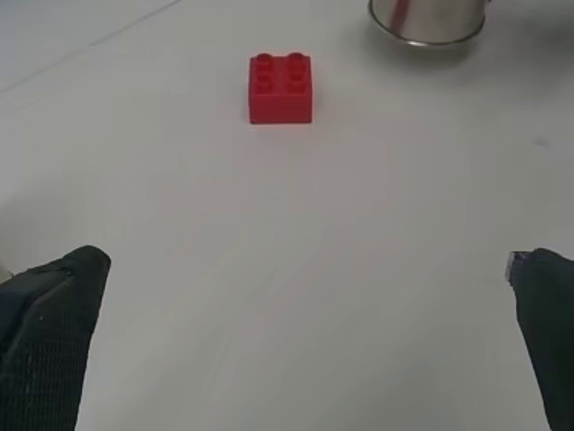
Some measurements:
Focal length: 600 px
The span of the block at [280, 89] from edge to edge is 3.1 centimeters.
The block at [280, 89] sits 29.1 centimeters from the camera.
